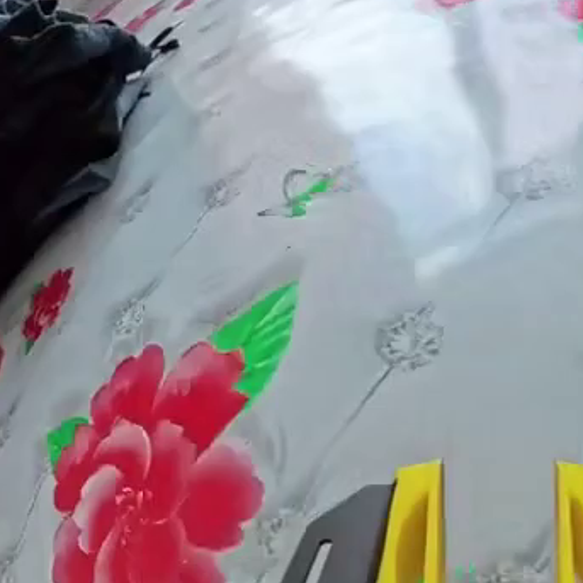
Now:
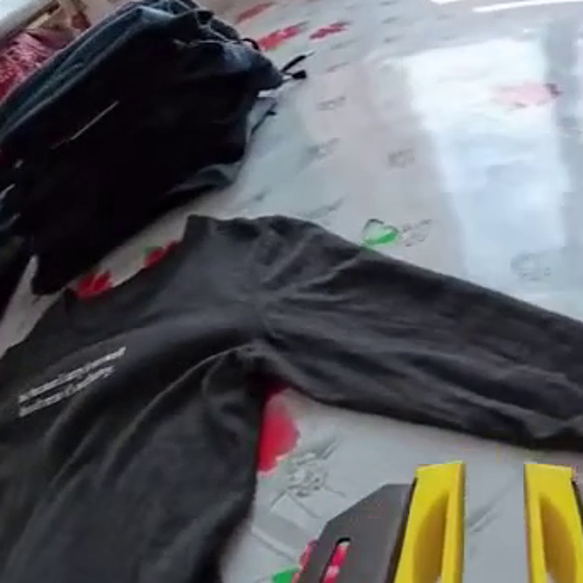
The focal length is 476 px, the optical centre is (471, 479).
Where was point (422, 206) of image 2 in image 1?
[352, 143]
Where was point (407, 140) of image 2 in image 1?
[314, 76]
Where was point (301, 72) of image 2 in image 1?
[172, 42]
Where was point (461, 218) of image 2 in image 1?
[405, 146]
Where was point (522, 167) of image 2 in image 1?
[463, 75]
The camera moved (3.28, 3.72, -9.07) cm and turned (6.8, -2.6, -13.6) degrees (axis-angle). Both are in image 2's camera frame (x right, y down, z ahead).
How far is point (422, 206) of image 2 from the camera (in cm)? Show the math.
Match in image 1: (352, 143)
Lens distortion: too large to triangulate
Depth ≈ 43.4 cm
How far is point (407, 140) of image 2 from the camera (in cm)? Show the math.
Match in image 1: (314, 76)
Lens distortion: too large to triangulate
Depth ≈ 48.9 cm
